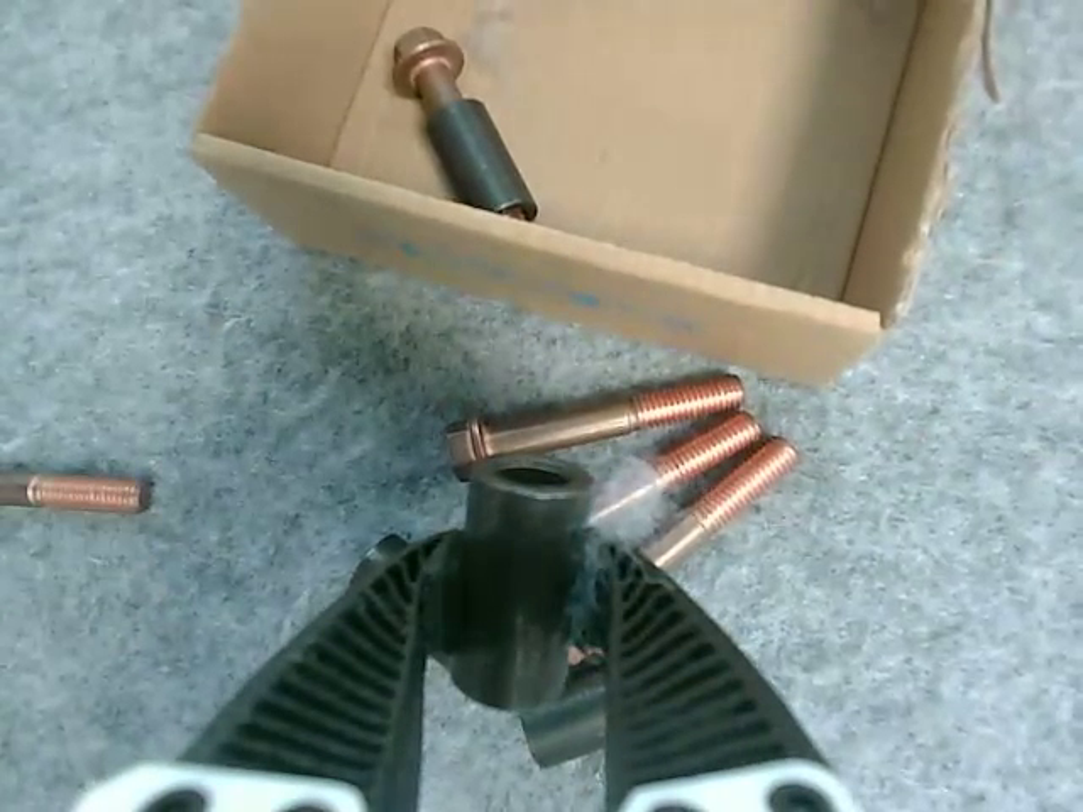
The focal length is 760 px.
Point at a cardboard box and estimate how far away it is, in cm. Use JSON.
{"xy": [559, 279], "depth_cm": 16.7}
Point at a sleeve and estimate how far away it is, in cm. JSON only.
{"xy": [527, 498], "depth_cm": 11.1}
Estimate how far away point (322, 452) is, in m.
0.20
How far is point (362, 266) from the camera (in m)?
0.21
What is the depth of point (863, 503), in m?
0.19
